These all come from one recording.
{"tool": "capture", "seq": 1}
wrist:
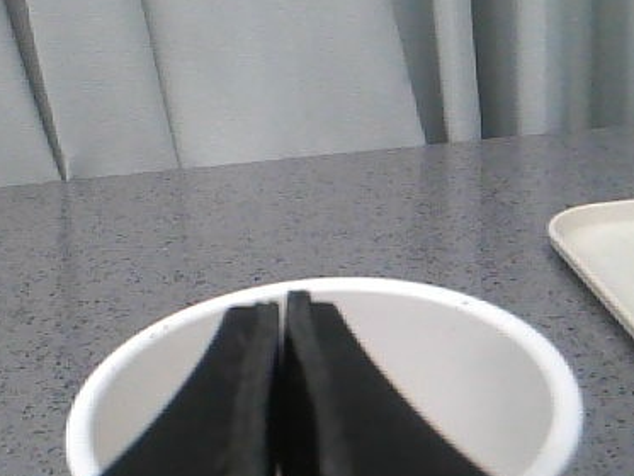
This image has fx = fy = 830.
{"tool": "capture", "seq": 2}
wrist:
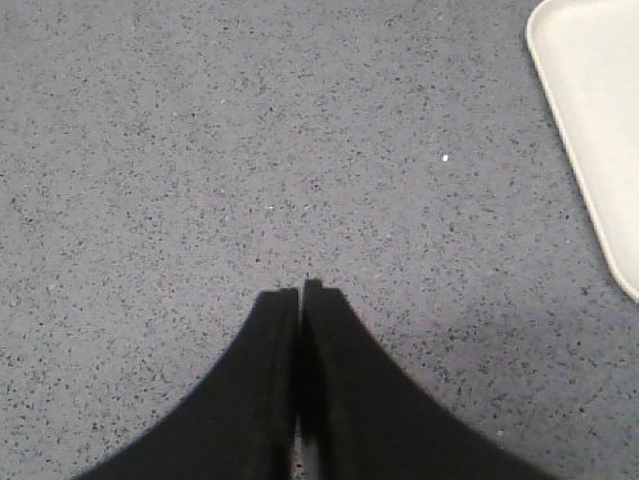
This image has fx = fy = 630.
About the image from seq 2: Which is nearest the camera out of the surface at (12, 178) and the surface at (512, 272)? surface at (512, 272)
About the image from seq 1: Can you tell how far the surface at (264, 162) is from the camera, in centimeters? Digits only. 63.9
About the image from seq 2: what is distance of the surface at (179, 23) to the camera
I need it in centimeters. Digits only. 47.4
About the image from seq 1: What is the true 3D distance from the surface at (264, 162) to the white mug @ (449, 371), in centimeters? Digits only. 45.4
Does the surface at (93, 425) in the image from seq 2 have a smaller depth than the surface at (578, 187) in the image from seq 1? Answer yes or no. yes
